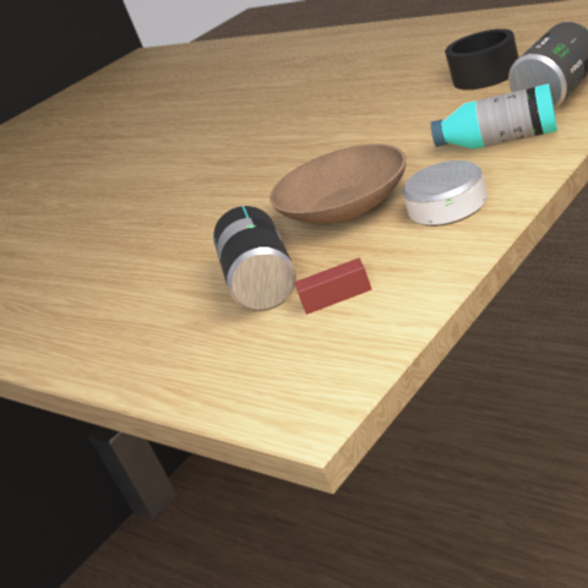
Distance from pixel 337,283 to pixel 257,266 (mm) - 77 millimetres
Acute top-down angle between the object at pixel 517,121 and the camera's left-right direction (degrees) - 12°
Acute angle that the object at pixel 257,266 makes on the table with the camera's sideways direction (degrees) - 79°
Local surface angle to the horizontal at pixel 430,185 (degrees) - 0°
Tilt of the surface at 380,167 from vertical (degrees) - 51°
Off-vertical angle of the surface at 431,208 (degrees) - 0°
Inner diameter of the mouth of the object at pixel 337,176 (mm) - 149 millimetres
